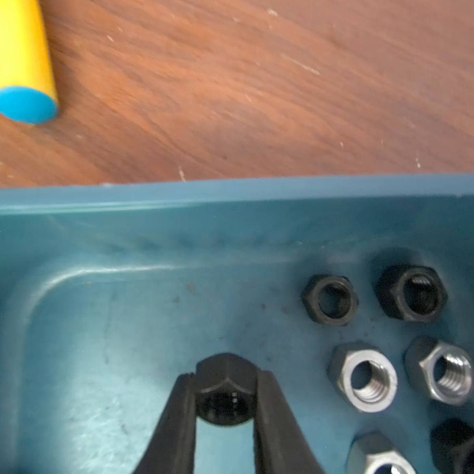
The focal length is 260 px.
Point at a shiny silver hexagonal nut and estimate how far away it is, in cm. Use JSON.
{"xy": [448, 387], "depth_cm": 11.9}
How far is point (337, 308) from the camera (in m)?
0.125
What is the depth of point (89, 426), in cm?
12.1
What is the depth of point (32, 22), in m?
0.134
